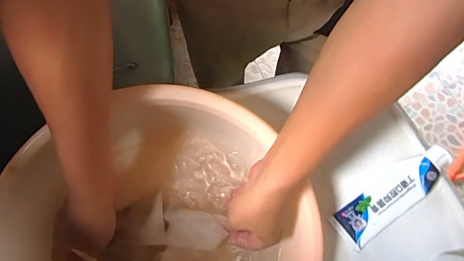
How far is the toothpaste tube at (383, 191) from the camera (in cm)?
46.7
